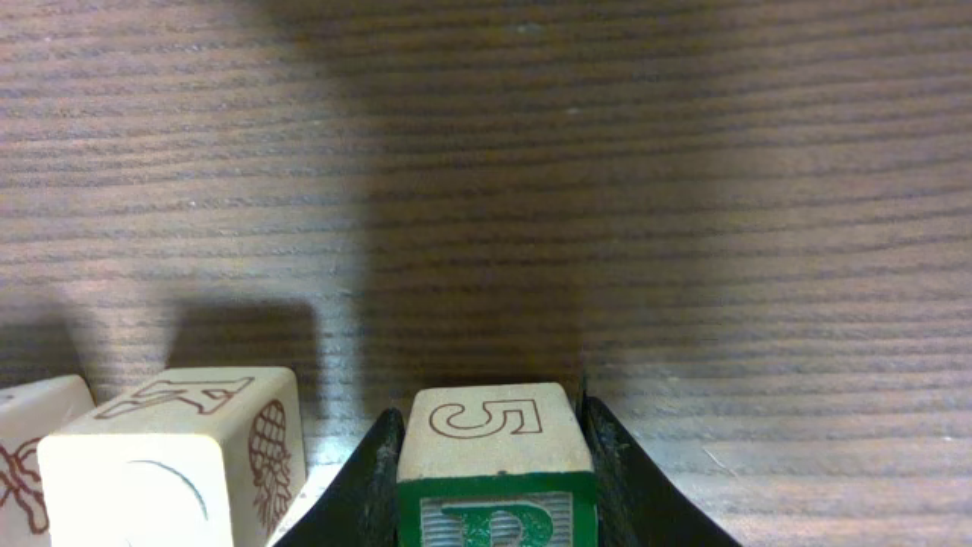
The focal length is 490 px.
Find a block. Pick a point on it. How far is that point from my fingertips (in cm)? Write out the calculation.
Where the fingertips would meet: pixel (480, 452), depth ≈ 9.5 cm
Block: pixel (494, 462), depth ≈ 7.4 cm
Ahead = object depth - fingertip depth = 7.4 - 9.5 = -2.1 cm
Right of the fingertips ≈ 0.2 cm
Down from the fingertips ≈ -0.6 cm
Straight-line distance = √(ahead² + right² + down²) = √((-2.1)² + 0.2² + (-0.6)²) = 2.2 cm
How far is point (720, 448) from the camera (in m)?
0.103
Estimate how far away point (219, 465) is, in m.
0.076
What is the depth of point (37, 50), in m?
0.096
